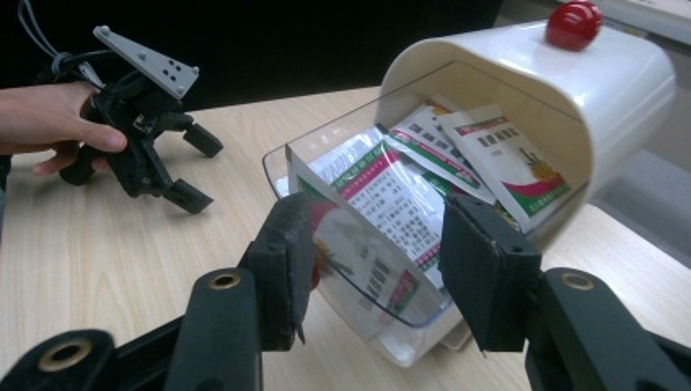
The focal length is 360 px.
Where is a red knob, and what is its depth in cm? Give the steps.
Pixel: (572, 23)
Edge pixels: (550, 19), (599, 31)
Apparent size = √((599 - 550)² + (31 - 19)²) = 50 px
Actual size ≈ 2.5 cm
Distance from the camera = focal length × actual size / apparent size = 360 × 2.5 / 50 = 18.0 cm
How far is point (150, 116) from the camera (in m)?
0.310
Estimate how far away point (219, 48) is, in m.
0.841
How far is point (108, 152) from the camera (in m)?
0.298
